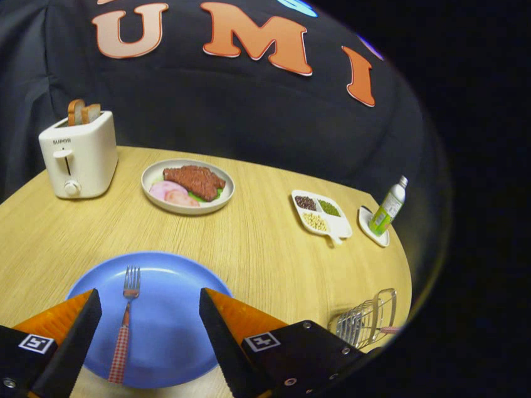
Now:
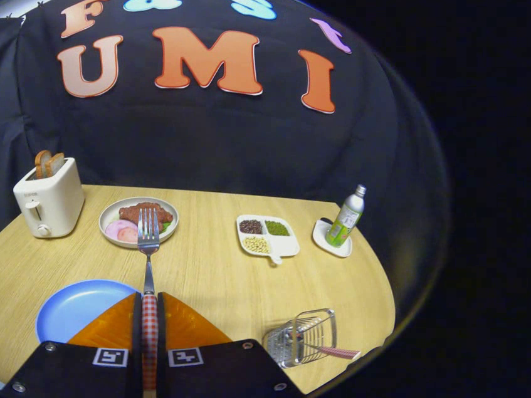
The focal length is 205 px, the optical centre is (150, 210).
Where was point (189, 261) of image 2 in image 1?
[250, 234]
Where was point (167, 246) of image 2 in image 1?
[222, 215]
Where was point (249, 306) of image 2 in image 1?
[315, 288]
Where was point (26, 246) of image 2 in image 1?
[46, 209]
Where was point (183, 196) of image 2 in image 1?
[229, 165]
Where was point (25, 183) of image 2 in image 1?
[54, 130]
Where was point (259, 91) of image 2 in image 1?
[310, 72]
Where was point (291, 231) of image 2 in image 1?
[341, 213]
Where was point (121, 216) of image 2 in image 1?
[167, 177]
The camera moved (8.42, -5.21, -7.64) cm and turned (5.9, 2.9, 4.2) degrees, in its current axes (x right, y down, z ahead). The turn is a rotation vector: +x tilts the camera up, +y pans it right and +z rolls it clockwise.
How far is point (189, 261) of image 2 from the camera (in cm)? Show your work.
In image 1: (250, 234)
Lens distortion: too large to triangulate
Depth ≈ 41.3 cm
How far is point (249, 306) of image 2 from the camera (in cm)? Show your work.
In image 1: (315, 288)
Lens distortion: too large to triangulate
Depth ≈ 29.5 cm
